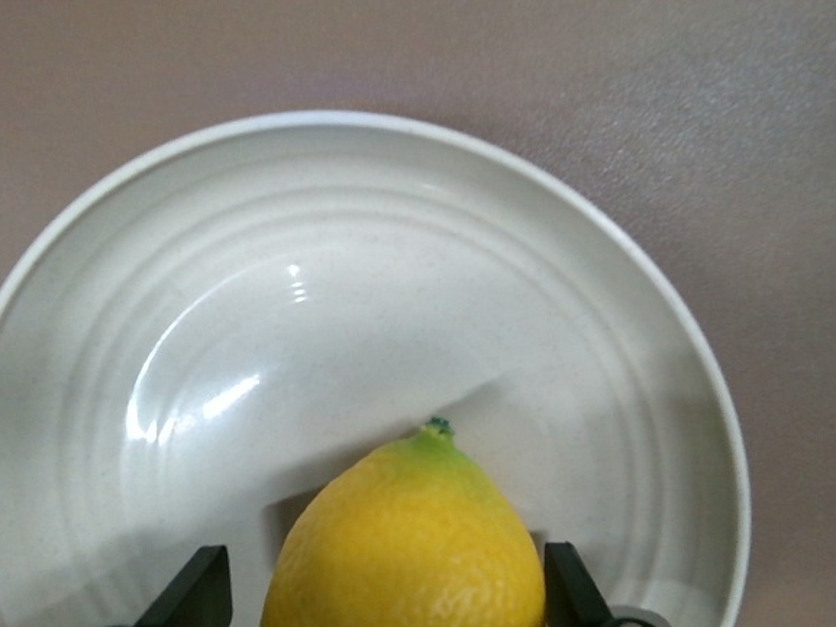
1. My fingers vs the lemon at (404,572): how far apart, left to right?
right 0.006 m
